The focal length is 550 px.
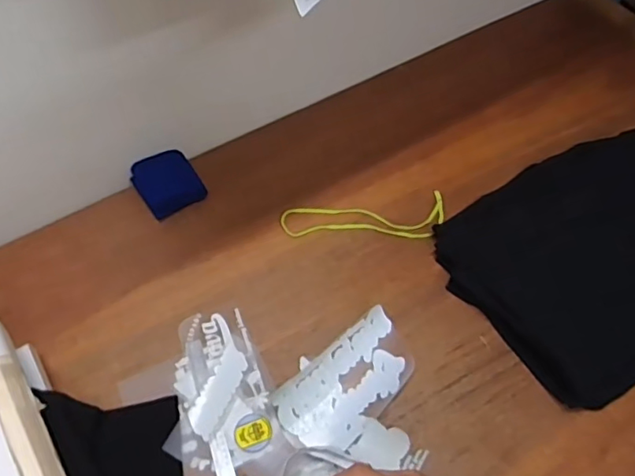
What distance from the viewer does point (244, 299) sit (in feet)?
3.019

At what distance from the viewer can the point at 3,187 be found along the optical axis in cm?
93.9

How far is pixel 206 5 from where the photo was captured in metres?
0.912

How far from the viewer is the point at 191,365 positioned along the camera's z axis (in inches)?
34.19

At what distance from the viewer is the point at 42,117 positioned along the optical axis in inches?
36.33

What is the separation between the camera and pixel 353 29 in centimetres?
109.1

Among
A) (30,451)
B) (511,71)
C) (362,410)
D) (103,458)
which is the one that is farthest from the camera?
(511,71)

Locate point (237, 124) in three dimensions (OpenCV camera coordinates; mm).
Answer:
(-156, -221, 1069)

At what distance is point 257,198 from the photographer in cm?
104.0

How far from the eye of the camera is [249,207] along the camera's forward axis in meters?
1.029

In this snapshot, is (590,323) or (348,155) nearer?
(590,323)

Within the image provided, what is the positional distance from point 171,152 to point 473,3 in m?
0.863

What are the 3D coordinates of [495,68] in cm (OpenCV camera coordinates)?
(43.9, -41.7, 134.6)

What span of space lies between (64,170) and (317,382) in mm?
588

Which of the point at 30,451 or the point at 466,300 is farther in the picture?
the point at 466,300

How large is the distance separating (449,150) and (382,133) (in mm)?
145

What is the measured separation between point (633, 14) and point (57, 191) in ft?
4.379

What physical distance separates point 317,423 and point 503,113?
75.2 centimetres

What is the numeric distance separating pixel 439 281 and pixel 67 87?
716 millimetres

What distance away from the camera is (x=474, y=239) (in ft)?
3.029

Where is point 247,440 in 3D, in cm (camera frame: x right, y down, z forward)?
(-10.3, 29.9, 81.1)

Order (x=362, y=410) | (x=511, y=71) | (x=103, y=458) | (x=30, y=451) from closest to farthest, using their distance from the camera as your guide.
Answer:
(x=30, y=451), (x=103, y=458), (x=362, y=410), (x=511, y=71)

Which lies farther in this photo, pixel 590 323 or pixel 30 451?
pixel 590 323
